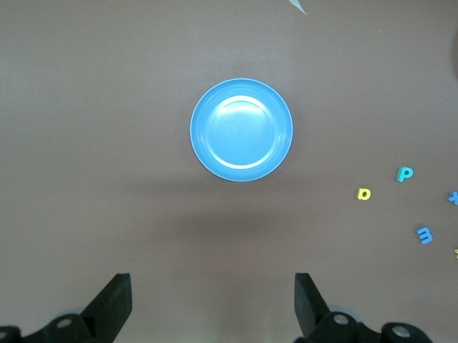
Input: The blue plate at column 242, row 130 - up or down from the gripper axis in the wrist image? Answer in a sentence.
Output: From the wrist cam's viewpoint, getting the tool on the blue plate at column 242, row 130 means going up.
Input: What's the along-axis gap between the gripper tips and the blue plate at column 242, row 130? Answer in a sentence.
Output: The along-axis distance from the fingertips to the blue plate at column 242, row 130 works out to 15.7 in.
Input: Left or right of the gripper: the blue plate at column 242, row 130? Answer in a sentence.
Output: To bring the tool in line with the blue plate at column 242, row 130, nudge it right.
